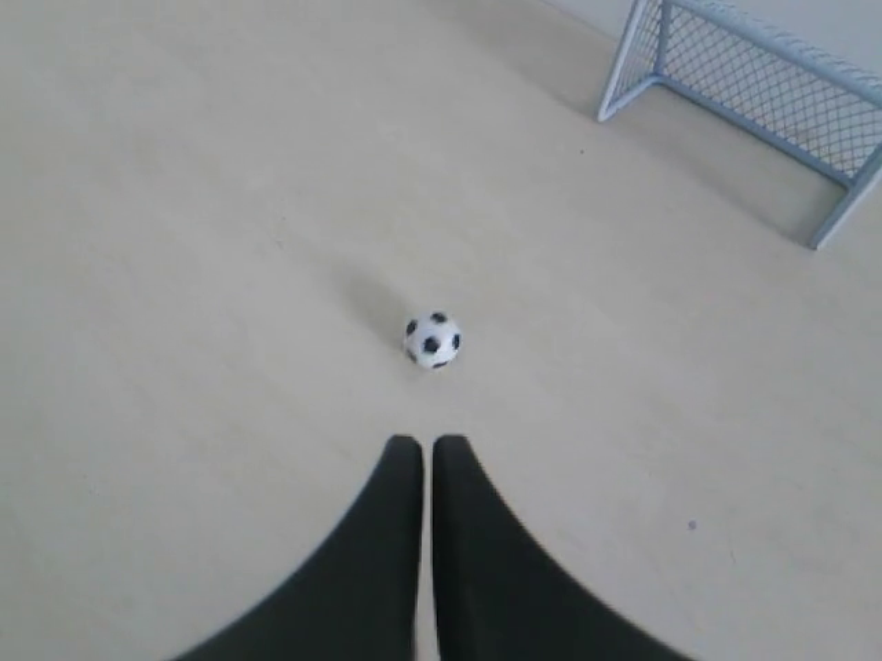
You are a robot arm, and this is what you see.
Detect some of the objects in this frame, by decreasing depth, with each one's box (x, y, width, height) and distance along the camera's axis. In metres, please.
toy soccer goal: [597, 0, 285, 249]; 0.537 m
black and white ball: [404, 311, 58, 58]; 0.429 m

